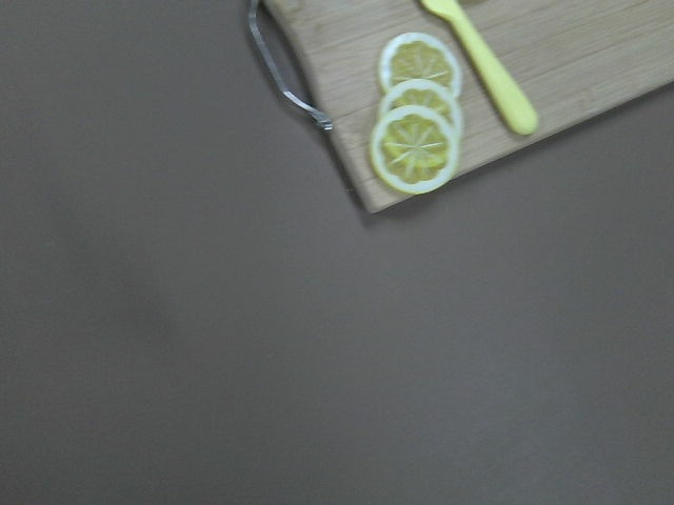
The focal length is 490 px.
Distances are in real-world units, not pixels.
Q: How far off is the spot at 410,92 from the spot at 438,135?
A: 0.034 m
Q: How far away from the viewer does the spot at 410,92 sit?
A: 0.321 m
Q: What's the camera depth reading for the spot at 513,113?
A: 0.335 m
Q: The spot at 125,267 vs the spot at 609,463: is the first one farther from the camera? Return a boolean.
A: false
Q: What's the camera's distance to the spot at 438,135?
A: 0.321 m
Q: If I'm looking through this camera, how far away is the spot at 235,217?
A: 0.318 m
